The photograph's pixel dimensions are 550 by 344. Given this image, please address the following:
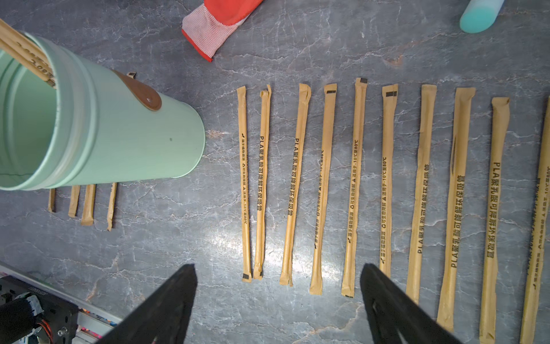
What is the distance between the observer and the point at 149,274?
11.65 inches

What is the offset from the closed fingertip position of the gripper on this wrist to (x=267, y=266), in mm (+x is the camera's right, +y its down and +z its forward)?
(-12, 70, 156)

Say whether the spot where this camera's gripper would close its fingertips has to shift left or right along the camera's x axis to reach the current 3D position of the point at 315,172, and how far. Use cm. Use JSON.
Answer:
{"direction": "right", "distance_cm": 4.8}

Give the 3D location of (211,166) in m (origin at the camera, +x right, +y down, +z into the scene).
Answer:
(-0.090, -0.001, 0.270)

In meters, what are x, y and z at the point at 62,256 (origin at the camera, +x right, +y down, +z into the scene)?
(-0.377, 0.147, 0.341)

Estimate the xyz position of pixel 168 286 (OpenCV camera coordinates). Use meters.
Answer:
(-0.044, 0.046, 0.080)

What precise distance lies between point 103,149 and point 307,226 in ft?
0.69

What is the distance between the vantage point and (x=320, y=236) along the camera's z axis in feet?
0.76

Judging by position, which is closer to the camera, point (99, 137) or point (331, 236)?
point (99, 137)

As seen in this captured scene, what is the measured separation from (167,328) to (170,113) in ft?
0.64

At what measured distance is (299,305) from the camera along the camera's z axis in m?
0.24

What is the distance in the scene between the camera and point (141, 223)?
300 mm

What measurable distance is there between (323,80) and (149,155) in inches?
8.22

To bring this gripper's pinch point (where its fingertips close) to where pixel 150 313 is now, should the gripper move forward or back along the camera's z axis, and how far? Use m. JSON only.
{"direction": "back", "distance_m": 0.027}

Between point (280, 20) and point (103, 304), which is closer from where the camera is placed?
point (280, 20)

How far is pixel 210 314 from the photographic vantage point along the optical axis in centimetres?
27.1

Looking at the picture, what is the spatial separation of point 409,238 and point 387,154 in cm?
9.0

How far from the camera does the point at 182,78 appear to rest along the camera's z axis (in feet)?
0.92

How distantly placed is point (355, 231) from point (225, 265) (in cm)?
17.7

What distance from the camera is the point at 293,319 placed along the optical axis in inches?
9.58

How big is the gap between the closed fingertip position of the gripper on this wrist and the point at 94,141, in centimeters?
15.9

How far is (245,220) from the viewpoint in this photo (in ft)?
0.83

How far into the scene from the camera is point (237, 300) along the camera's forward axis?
0.26m

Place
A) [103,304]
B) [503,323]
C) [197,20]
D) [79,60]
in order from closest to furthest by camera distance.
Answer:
[79,60], [503,323], [197,20], [103,304]

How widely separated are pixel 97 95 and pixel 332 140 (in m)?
0.22

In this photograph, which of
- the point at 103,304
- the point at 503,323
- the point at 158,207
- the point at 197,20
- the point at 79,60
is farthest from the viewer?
the point at 103,304

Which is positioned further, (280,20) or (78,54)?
(78,54)
